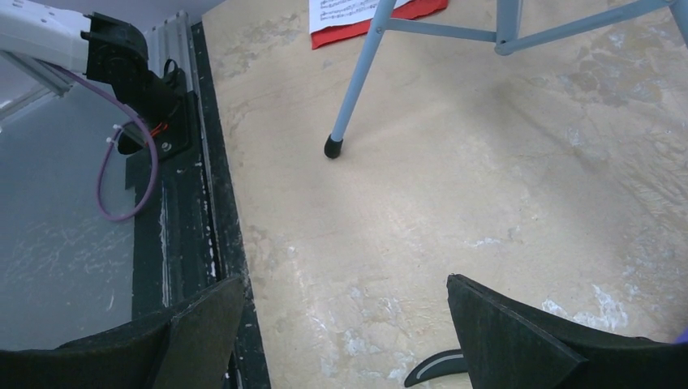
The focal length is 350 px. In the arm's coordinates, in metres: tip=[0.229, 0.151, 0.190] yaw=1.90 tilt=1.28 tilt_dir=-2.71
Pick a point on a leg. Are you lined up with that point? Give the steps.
Leg: pixel (330, 153)
Going straight down, the gripper lands at: (416, 344)
Offset right in the image ≈ -0.076 m
Offset up in the image ≈ 0.212 m
Image right, in the arm's axes = (cos(yaw), sin(yaw)) = (cos(1.90), sin(1.90)) = (-0.323, 0.946)
Image up, in the arm's axes = (-sin(yaw), cos(yaw)) = (-0.946, -0.323)
Move = offset right × image right + offset up × image up = -0.076 × (-0.323, 0.946) + 0.212 × (-0.946, -0.323) = (-0.176, -0.140) m
New position = tip + move = (0.229, 0.151) + (-0.176, -0.140) = (0.053, 0.011) m
Distance to move = √((-0.176)² + (-0.140)²) = 0.225 m
Lined up (within 0.02 m)? 0.225 ≥ 0.02, so no
